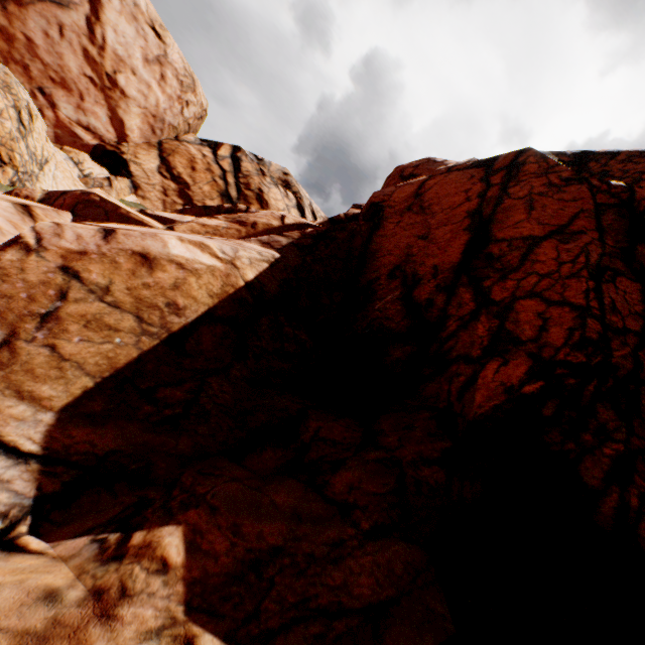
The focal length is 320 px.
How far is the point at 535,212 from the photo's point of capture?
9836mm

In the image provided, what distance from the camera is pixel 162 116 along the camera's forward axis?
102ft

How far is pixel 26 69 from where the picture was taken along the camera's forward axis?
23156 millimetres

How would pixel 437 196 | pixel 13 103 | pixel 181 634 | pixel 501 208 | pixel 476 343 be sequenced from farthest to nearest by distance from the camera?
pixel 13 103, pixel 437 196, pixel 501 208, pixel 476 343, pixel 181 634

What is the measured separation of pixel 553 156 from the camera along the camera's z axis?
41.3ft

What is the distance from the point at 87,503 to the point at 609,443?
9.69 m

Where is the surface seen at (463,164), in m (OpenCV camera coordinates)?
(6.07, -6.80, 13.91)

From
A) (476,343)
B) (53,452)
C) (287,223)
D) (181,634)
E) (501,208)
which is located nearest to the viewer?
(181,634)

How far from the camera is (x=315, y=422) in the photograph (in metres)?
7.31

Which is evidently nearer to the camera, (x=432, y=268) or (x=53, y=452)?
(x=53, y=452)

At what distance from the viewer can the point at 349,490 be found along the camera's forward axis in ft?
18.0

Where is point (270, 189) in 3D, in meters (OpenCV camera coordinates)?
(-5.75, -14.68, 35.72)

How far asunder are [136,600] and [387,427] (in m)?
5.34

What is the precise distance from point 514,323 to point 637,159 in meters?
8.64

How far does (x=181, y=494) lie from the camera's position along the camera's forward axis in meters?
4.74

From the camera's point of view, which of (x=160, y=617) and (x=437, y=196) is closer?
(x=160, y=617)

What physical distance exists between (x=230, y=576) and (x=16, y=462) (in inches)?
141

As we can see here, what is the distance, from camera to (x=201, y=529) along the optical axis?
4262mm

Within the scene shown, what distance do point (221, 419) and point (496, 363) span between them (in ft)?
21.4

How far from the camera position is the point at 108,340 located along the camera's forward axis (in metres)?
6.02

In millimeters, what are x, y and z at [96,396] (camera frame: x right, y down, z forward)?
(-4072, 1333, 5805)

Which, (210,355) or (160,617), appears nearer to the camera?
(160,617)

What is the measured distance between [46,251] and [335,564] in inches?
286
